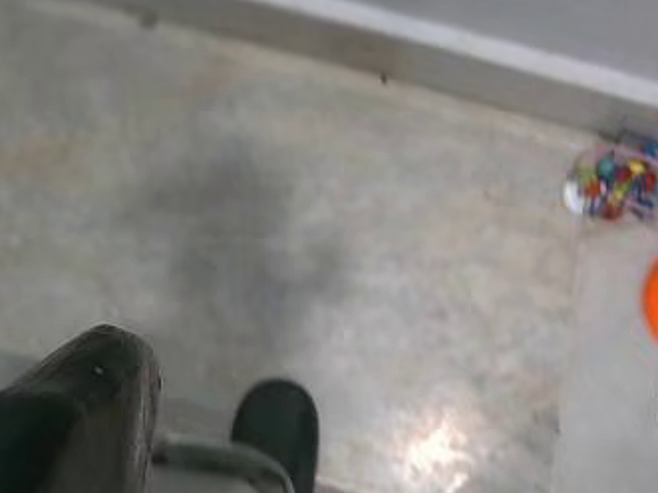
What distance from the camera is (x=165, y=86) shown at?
674 mm

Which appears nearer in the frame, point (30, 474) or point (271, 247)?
point (30, 474)

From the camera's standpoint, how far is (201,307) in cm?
64.9

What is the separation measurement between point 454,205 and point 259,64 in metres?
0.196

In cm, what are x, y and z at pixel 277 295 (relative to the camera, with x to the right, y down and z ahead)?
(-4.2, 4.1, 64.8)

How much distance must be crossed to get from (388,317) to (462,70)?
0.643 feet

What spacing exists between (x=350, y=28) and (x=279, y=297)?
211mm

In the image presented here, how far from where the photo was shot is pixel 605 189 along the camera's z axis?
64.0cm

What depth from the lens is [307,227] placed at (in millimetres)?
655

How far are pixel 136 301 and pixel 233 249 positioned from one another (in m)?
0.089

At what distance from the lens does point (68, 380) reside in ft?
0.262

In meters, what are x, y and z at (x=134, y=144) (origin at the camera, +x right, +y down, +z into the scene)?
(-0.159, -0.082, 0.669)

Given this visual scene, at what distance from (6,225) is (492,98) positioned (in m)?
0.403

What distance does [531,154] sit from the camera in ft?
2.147

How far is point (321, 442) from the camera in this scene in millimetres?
630

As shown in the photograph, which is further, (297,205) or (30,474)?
(297,205)

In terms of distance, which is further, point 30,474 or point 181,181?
point 181,181

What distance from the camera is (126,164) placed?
2.187 feet

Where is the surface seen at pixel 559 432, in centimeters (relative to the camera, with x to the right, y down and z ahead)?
(18.3, 14.8, 62.4)

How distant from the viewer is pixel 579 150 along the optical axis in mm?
652

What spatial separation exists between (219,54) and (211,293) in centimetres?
19.5
